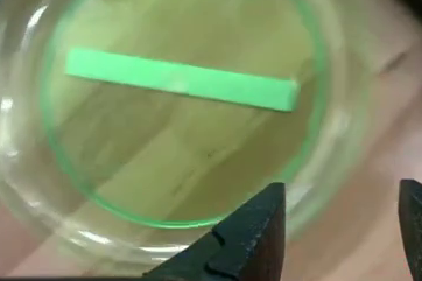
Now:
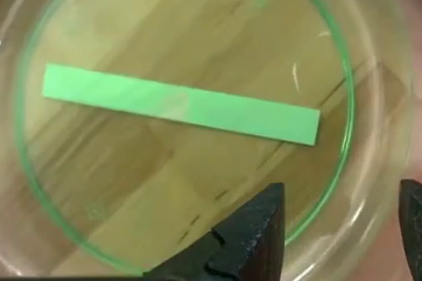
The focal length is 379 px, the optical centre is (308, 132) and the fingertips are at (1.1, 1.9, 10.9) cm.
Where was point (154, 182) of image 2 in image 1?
[154, 143]
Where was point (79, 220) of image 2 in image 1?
[90, 176]
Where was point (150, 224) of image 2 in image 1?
[152, 177]
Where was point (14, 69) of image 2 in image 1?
[43, 51]
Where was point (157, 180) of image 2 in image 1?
[157, 141]
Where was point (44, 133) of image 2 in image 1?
[65, 103]
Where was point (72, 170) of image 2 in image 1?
[90, 131]
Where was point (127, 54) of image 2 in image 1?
[136, 38]
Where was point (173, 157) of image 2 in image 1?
[169, 123]
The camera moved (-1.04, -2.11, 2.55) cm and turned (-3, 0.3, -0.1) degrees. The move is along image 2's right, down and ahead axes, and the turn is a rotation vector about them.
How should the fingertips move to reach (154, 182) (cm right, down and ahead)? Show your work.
In image 1: (154, 143)
Lens distortion: small
With the camera's turn undone = (154, 143) rotated by (3, -0.3, 0.1) degrees = (152, 123)
Disparity in y = 123 - 182 = -59 px
Pixels from centre = 123 - 132 = -9 px
Depth = (focal length × move down - pixels from centre × move ahead) / disparity = (379 × (-2.11) - (-9) × 2.55) / (-59) = (-799.69 - (-22.95)) / (-59) = -776.74 / (-59) = 13.2 cm
Right of the camera = (x - centre x) × depth / focal length = (154 - 308) × 13.2 / 379 = -5.4 cm
Down from the camera = (y - centre y) × depth / focal length = (182 - 132) × 13.2 / 379 = 1.7 cm
Offset = (right, down, depth) - fingertips = (-5.4, 1.7, 13.2) - (1.1, 1.9, 10.9) = (-6.5, -0.2, 2.3) cm
Is that point where the fingertips would close? no
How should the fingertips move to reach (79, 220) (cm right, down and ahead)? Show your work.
In image 1: (90, 176)
Lens distortion: small
With the camera's turn undone = (90, 176) rotated by (3, -0.3, 0.1) degrees = (88, 156)
Disparity in y = 156 - 220 = -64 px
Pixels from centre = 156 - 132 = 24 px
Depth = (focal length × move down - pixels from centre × move ahead) / disparity = (379 × (-2.11) - 24 × 2.55) / (-64) = (-799.69 - 61.2) / (-64) = -860.89 / (-64) = 13.5 cm
Right of the camera = (x - centre x) × depth / focal length = (79 - 308) × 13.5 / 379 = -8.2 cm
Down from the camera = (y - centre y) × depth / focal length = (220 - 132) × 13.5 / 379 = 3.1 cm
Offset = (right, down, depth) - fingertips = (-8.2, 3.1, 13.5) - (1.1, 1.9, 10.9) = (-9.3, 1.2, 2.6) cm
Is that point where the fingertips would close? no
